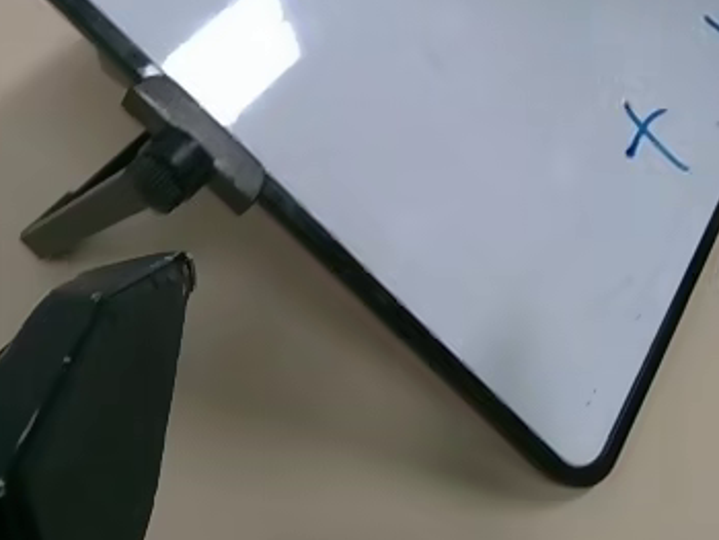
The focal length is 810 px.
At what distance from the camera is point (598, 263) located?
0.168 metres

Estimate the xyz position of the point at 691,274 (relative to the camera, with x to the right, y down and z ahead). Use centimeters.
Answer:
(7.4, 0.1, 17.8)

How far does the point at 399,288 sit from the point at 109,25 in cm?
6.7

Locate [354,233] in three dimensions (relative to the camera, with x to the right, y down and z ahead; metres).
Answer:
(-0.001, -0.007, 0.145)

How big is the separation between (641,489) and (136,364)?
126mm

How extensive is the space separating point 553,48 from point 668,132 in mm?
37

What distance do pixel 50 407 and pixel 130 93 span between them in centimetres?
7.9

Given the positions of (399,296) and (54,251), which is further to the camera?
(54,251)

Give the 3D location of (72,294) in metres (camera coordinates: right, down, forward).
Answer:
(-0.027, 0.002, 0.079)

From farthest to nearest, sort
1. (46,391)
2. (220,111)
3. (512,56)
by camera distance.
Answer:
(512,56), (220,111), (46,391)

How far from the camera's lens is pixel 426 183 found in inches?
6.07

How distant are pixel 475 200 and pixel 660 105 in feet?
0.215

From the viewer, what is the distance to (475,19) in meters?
0.170

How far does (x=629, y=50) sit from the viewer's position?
192 mm

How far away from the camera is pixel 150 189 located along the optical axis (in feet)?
0.425

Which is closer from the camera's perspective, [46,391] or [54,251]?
[46,391]

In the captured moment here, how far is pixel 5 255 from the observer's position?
20.3 cm

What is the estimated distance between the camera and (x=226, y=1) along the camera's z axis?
14.4 cm

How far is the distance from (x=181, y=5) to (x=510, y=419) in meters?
0.095

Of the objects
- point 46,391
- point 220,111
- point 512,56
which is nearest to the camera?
point 46,391

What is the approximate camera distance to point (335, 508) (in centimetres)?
16.3

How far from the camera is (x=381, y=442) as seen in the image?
17.1 cm

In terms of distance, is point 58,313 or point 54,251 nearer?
point 58,313
